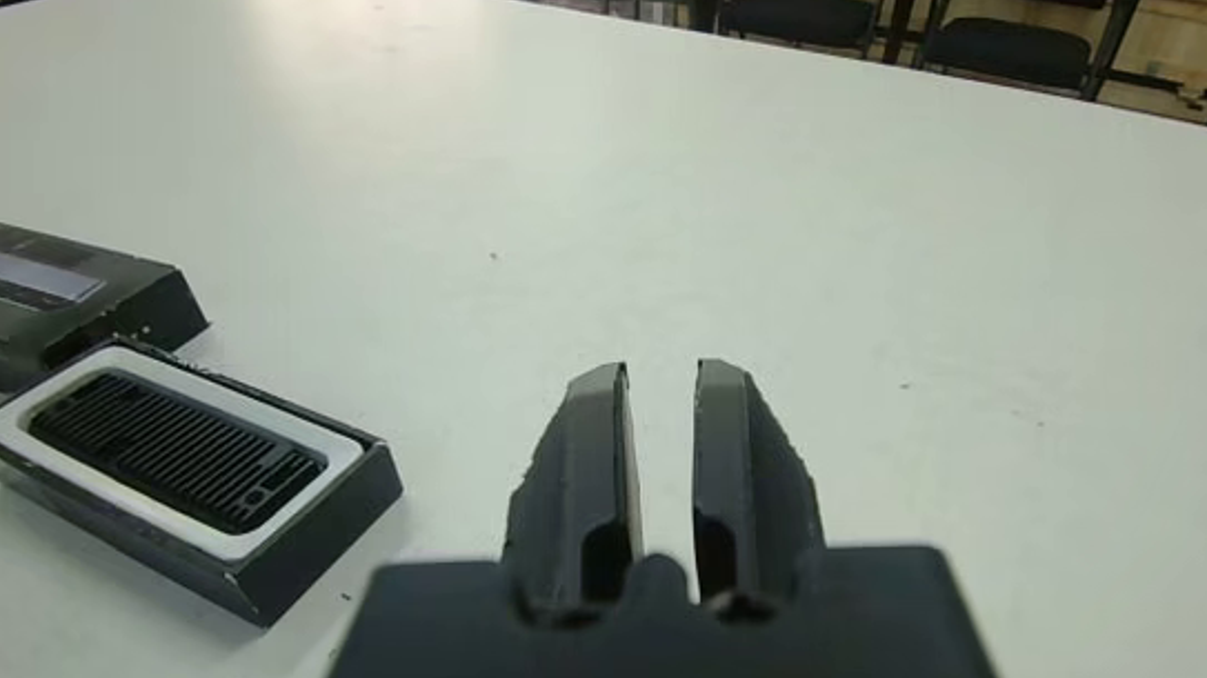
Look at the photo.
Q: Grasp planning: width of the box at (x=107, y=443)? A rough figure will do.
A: 2 inches
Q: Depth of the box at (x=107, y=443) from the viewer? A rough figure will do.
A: 7 inches
